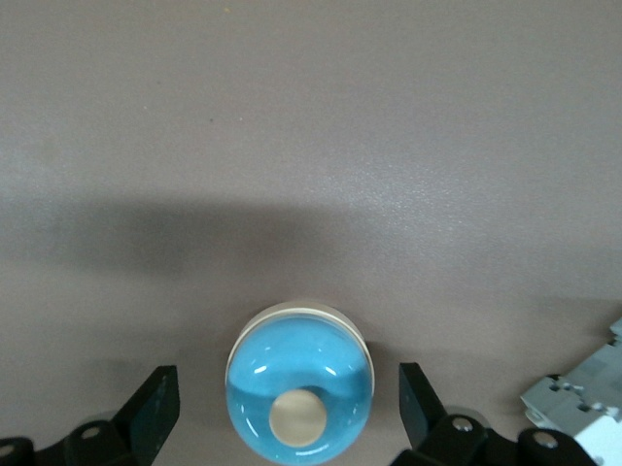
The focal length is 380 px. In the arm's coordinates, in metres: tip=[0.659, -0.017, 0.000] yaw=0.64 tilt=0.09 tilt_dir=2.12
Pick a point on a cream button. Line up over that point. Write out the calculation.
Cream button: pixel (299, 395)
Going straight down, the gripper lands at: (288, 371)
Gap right in the picture ≈ 0.006 m
Gap up in the picture ≈ 0.004 m
Picture right, in the arm's axes = (cos(yaw), sin(yaw)) = (cos(0.64), sin(0.64)) = (0.802, 0.597)
Picture up, in the arm's axes = (-sin(yaw), cos(yaw)) = (-0.597, 0.802)
Move = gap right · picture right + gap up · picture up = 0.006 · (0.802, 0.597) + 0.004 · (-0.597, 0.802) = (0.002, 0.007) m
Goal = tip + move = (0.659, -0.017) + (0.002, 0.007) = (0.661, -0.010) m
Distance to move = √(0.002² + 0.007²) = 0.007 m
Lined up to begin with (within 0.02 m)? 0.007 < 0.02, so yes
